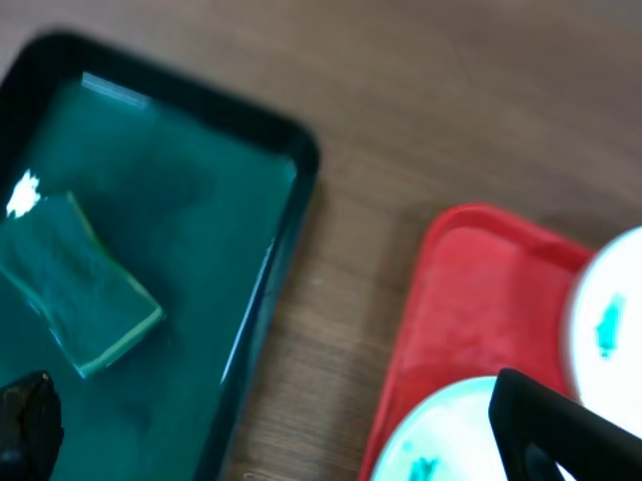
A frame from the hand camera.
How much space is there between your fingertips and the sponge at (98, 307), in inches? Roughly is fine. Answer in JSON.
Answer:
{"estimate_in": 6}
